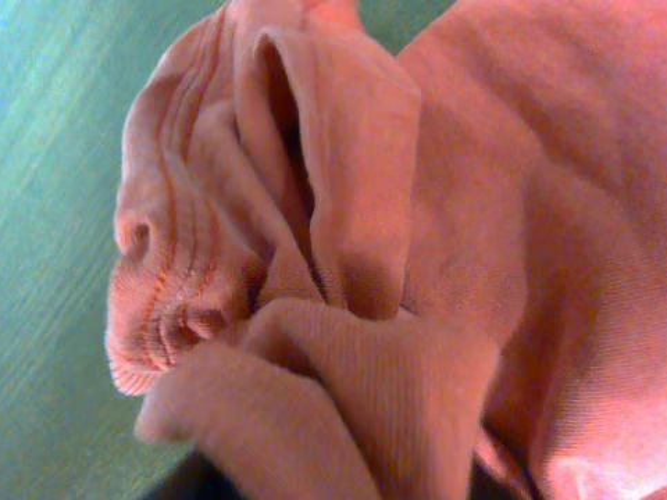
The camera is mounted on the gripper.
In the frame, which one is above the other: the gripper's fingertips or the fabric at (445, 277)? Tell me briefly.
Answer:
In the frame, the fabric at (445, 277) is above the gripper's fingertips.
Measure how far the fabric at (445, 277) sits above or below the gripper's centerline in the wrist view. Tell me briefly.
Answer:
Jog 0.6 cm up.
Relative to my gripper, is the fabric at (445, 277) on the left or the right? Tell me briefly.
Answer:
Going by the photo, right.
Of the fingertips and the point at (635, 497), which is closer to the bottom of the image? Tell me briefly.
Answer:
The point at (635, 497) is nearer the bottom of the image than the fingertips.
